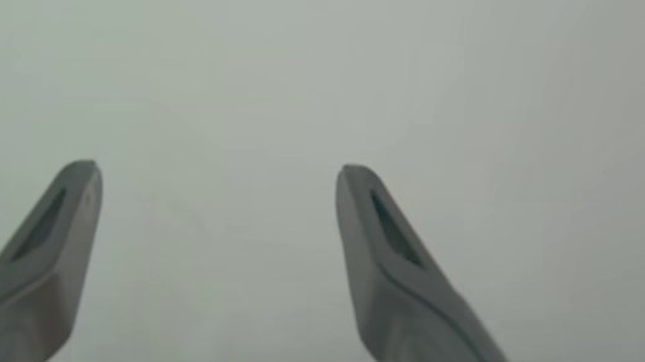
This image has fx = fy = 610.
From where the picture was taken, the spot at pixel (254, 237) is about 0.615 metres away.
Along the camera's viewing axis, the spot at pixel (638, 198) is 0.638 metres out.
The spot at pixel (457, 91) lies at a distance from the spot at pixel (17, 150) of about 0.424 metres.
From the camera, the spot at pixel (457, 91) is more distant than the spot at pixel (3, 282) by 0.500 metres.
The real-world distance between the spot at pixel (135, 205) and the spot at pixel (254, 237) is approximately 0.125 metres.
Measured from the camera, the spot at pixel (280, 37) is 0.537 metres away.
